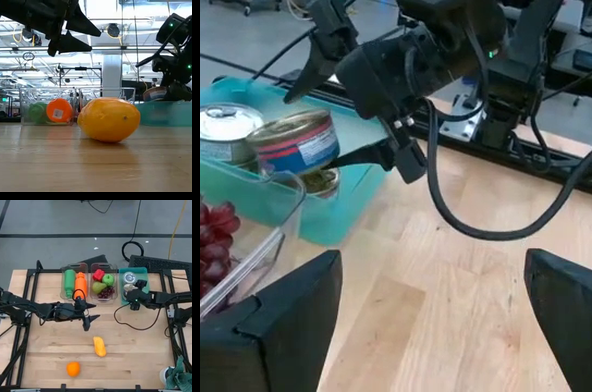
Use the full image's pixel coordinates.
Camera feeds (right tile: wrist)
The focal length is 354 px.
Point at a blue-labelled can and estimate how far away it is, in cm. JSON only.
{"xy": [294, 142], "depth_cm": 33.2}
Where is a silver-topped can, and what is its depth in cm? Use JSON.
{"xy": [219, 123], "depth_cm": 38.1}
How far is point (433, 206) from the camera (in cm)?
44.1
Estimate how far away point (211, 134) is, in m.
0.364
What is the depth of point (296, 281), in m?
0.082
